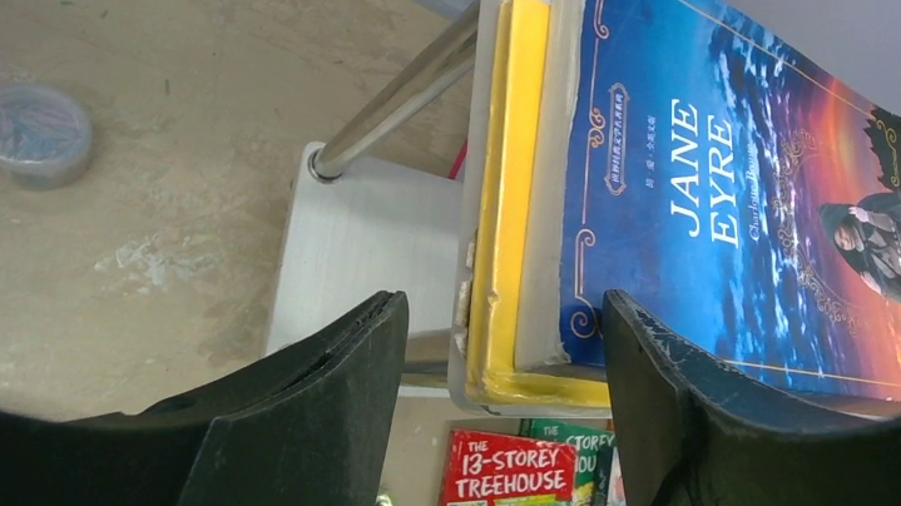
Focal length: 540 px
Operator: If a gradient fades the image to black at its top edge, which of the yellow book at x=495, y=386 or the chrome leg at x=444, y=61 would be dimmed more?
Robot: The chrome leg
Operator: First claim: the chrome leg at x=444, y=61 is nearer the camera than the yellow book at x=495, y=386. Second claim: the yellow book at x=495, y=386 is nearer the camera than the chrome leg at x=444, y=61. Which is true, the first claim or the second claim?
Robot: The second claim
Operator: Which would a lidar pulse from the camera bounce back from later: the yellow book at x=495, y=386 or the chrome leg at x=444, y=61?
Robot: The chrome leg
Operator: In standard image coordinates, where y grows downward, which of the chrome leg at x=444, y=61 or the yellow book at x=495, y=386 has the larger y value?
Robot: The yellow book
